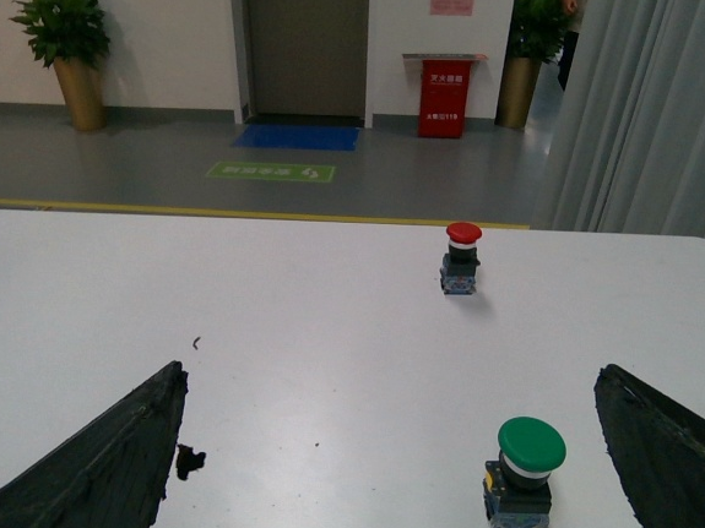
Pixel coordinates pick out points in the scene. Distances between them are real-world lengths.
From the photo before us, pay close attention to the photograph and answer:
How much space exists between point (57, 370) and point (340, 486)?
0.917ft

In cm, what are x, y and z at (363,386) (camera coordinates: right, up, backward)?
(0.9, -10.5, -41.8)

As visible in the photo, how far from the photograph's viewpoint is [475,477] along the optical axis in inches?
13.46

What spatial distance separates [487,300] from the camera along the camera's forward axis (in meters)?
0.53

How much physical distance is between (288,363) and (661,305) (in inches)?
16.06

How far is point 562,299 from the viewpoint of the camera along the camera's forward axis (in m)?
0.54

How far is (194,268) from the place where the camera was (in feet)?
1.90

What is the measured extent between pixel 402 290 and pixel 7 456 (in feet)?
1.25

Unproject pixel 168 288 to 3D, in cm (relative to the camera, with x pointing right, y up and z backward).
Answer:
(-20.7, -2.8, -54.2)

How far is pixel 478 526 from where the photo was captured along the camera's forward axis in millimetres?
311

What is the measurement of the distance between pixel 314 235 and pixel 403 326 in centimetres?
21.7

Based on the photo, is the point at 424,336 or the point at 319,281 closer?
the point at 424,336

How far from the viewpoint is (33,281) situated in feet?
1.81

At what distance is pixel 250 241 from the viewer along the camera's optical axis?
0.64 meters

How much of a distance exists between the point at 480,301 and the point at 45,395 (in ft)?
1.38

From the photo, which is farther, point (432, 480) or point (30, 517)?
point (432, 480)

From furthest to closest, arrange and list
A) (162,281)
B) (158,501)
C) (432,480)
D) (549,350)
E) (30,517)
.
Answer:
1. (162,281)
2. (549,350)
3. (432,480)
4. (158,501)
5. (30,517)

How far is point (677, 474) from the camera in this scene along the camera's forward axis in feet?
0.25

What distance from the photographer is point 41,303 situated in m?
0.52

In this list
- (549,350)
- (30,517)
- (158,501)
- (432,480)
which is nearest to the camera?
(30,517)

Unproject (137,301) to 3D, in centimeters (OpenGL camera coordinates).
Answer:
(-23.2, -4.1, -52.0)

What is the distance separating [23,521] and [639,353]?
0.51 metres

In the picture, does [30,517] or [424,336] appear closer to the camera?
[30,517]
